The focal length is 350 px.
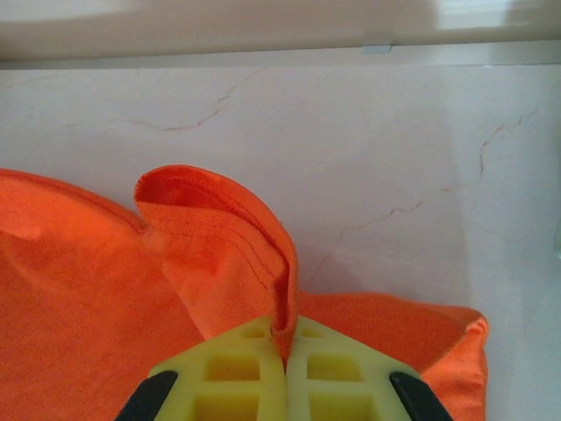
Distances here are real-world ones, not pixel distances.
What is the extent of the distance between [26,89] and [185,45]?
0.710 ft

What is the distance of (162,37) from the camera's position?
0.356 metres

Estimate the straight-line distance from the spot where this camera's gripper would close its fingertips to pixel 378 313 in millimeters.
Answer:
134

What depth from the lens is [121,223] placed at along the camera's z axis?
298 millimetres

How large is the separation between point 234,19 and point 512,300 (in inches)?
12.17

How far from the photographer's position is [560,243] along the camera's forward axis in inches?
8.13

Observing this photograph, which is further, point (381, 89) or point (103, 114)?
point (103, 114)

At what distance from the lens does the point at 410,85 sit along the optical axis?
0.863ft

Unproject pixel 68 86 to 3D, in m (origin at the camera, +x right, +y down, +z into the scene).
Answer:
(-0.240, -0.142, 0.390)

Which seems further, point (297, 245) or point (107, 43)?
point (107, 43)

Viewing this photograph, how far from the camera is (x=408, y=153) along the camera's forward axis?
0.250 m

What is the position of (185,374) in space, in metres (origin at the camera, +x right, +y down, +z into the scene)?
(-0.017, 0.030, 0.063)

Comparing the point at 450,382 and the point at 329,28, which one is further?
the point at 329,28

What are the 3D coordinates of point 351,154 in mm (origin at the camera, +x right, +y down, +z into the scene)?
(56, -43, 263)

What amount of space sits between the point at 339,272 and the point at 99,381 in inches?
8.40

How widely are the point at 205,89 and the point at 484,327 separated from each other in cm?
29.2

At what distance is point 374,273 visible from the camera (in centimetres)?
23.6

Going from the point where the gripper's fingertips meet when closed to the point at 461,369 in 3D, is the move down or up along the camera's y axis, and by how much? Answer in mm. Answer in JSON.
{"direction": "down", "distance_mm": 54}

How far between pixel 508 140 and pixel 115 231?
315 mm

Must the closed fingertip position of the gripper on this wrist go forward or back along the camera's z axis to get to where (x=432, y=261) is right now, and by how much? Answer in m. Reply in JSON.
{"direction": "forward", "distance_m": 0.133}

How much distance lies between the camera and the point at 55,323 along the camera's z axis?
0.309 m

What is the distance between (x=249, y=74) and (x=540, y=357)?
297mm

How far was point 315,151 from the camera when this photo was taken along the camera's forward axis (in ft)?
0.899

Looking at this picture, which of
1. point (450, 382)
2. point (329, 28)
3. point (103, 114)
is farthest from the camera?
point (103, 114)

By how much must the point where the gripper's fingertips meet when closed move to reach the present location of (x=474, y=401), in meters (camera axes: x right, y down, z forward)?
(0.107, 0.072, 0.094)

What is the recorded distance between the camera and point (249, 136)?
0.296 m

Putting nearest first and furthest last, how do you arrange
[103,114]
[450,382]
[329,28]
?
[450,382], [329,28], [103,114]
